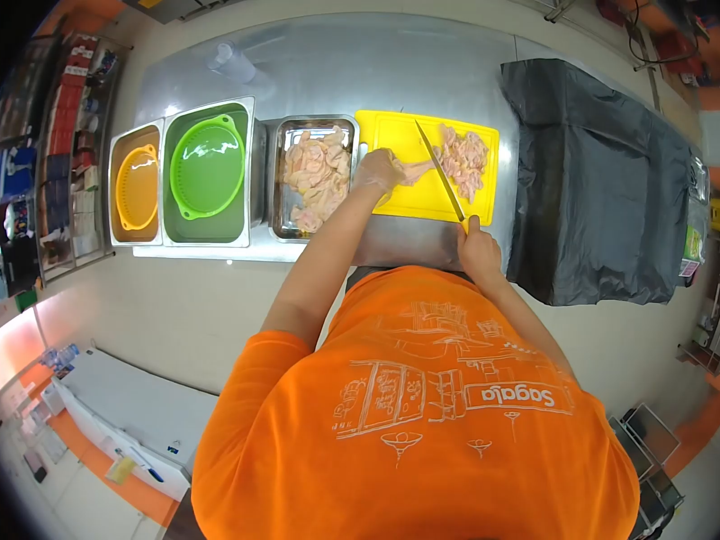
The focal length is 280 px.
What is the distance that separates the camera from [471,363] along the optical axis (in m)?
0.253

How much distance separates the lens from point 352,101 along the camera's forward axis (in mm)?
571

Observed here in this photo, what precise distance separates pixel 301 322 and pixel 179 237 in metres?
0.447

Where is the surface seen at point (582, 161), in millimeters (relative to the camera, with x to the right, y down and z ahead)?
(484, -244, 424)

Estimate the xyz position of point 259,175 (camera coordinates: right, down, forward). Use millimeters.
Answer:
(-241, -224, 600)

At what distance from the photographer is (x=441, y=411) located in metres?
0.201

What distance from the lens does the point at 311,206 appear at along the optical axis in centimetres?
62.8

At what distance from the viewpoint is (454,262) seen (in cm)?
66.4

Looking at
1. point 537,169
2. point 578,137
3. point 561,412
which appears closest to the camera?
point 561,412

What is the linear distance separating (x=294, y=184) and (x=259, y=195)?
0.092 m

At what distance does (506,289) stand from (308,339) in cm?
36.6

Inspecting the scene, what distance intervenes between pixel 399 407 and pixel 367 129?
57.9 cm

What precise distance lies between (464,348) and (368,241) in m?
0.442

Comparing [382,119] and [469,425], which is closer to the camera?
[469,425]

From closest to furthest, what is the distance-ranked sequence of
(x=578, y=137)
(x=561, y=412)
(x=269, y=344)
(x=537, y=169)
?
(x=561, y=412) < (x=269, y=344) < (x=578, y=137) < (x=537, y=169)

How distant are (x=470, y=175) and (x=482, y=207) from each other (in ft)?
0.271

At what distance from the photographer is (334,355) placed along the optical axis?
251 millimetres

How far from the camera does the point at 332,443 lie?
0.182 metres

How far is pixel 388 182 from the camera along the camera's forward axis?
1.685ft

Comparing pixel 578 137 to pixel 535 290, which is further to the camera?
pixel 535 290

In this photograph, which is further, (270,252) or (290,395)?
(270,252)

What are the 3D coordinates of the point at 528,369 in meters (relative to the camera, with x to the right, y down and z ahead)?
(0.169, 0.101, 0.227)

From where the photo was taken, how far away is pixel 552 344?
39.0cm
